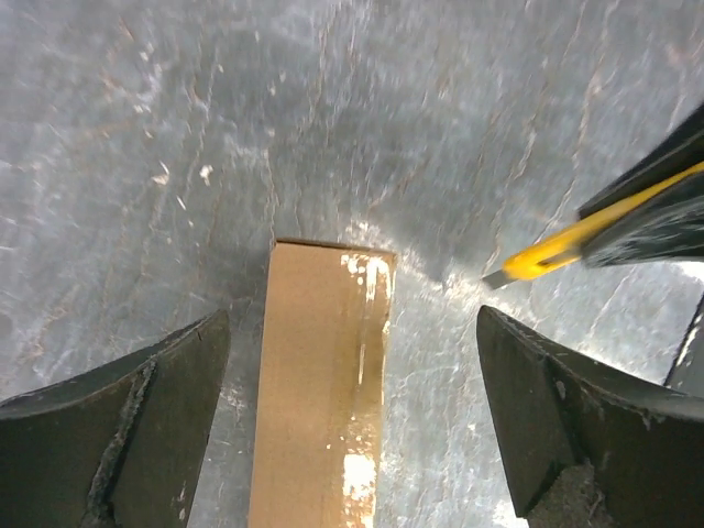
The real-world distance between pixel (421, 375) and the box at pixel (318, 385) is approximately 0.12 m.
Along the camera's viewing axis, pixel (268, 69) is 0.26 m out.
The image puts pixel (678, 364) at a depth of 0.32 m.
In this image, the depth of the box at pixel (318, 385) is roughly 0.17 m.
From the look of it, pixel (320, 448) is 0.17 m from the camera.
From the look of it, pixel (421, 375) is 0.28 m from the camera.
